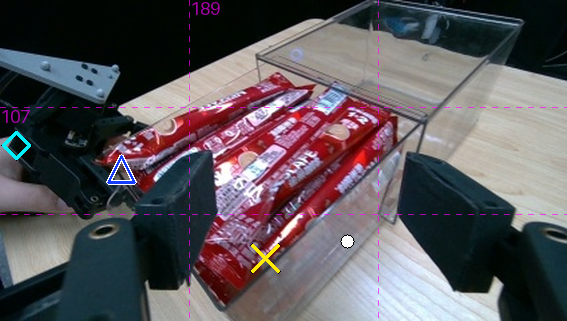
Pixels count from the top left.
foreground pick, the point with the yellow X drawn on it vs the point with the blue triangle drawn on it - the point with the yellow X drawn on it
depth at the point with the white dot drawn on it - 19 cm
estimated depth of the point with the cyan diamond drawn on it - 22 cm
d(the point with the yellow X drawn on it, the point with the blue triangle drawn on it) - 11 cm
